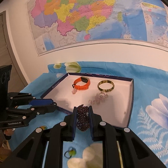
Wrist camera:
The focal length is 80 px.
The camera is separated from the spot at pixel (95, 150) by 120 millimetres.
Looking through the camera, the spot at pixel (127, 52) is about 290 millimetres away.
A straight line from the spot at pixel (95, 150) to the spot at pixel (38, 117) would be 212 millimetres long.
